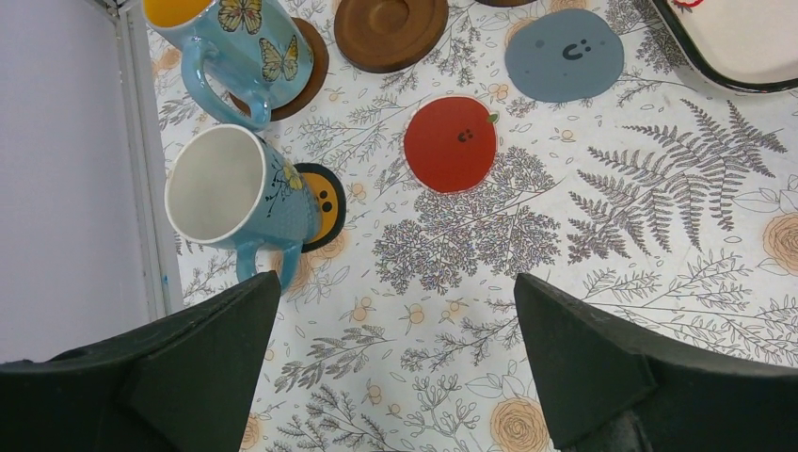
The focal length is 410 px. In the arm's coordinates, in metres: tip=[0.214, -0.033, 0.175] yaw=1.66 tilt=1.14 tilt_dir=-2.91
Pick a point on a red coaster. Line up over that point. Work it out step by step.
Red coaster: pixel (450, 137)
Going straight down, the gripper lands at: (462, 307)
Gap right in the image ≈ -0.006 m
Gap up in the image ≈ 0.139 m
Image right, in the arm's axes = (cos(yaw), sin(yaw)) = (cos(1.66), sin(1.66)) = (-0.089, 0.996)
Image up, in the arm's axes = (-sin(yaw), cos(yaw)) = (-0.996, -0.089)
Move = gap right * image right + gap up * image up = -0.006 * (-0.089, 0.996) + 0.139 * (-0.996, -0.089) = (-0.138, -0.018) m
New position = tip + move = (0.214, -0.033) + (-0.138, -0.018) = (0.076, -0.051) m
Length of the move = sqrt((-0.138)^2 + (-0.018)^2) = 0.139 m
Lined up already (within 0.02 m)? 0.139 >= 0.02, so no
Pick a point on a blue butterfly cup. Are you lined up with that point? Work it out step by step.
Blue butterfly cup: pixel (262, 193)
Going straight down, the gripper lands at: (462, 307)
Gap right in the image ≈ -0.106 m
Gap up in the image ≈ 0.065 m
Image right, in the arm's axes = (cos(yaw), sin(yaw)) = (cos(1.66), sin(1.66)) = (-0.089, 0.996)
Image up, in the arm's axes = (-sin(yaw), cos(yaw)) = (-0.996, -0.089)
Move = gap right * image right + gap up * image up = -0.106 * (-0.089, 0.996) + 0.065 * (-0.996, -0.089) = (-0.055, -0.111) m
New position = tip + move = (0.214, -0.033) + (-0.055, -0.111) = (0.159, -0.144) m
Length of the move = sqrt((-0.055)^2 + (-0.111)^2) = 0.124 m
Lined up (within 0.02 m)? 0.124 >= 0.02, so no
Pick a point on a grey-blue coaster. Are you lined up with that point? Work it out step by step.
Grey-blue coaster: pixel (564, 56)
Going straight down, the gripper lands at: (462, 307)
Gap right in the image ≈ 0.089 m
Gap up in the image ≈ 0.198 m
Image right, in the arm's axes = (cos(yaw), sin(yaw)) = (cos(1.66), sin(1.66)) = (-0.089, 0.996)
Image up, in the arm's axes = (-sin(yaw), cos(yaw)) = (-0.996, -0.089)
Move = gap right * image right + gap up * image up = 0.089 * (-0.089, 0.996) + 0.198 * (-0.996, -0.089) = (-0.205, 0.071) m
New position = tip + move = (0.214, -0.033) + (-0.205, 0.071) = (0.009, 0.038) m
Length of the move = sqrt((-0.205)^2 + 0.071^2) = 0.217 m
Lined up (within 0.02 m)? 0.217 >= 0.02, so no
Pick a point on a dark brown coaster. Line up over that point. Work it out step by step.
Dark brown coaster: pixel (389, 30)
Going straight down, the gripper lands at: (462, 307)
Gap right in the image ≈ -0.058 m
Gap up in the image ≈ 0.251 m
Image right, in the arm's axes = (cos(yaw), sin(yaw)) = (cos(1.66), sin(1.66)) = (-0.089, 0.996)
Image up, in the arm's axes = (-sin(yaw), cos(yaw)) = (-0.996, -0.089)
Move = gap right * image right + gap up * image up = -0.058 * (-0.089, 0.996) + 0.251 * (-0.996, -0.089) = (-0.245, -0.080) m
New position = tip + move = (0.214, -0.033) + (-0.245, -0.080) = (-0.031, -0.113) m
Length of the move = sqrt((-0.245)^2 + (-0.080)^2) = 0.258 m
Lined up already (within 0.02 m)? 0.258 >= 0.02, so no
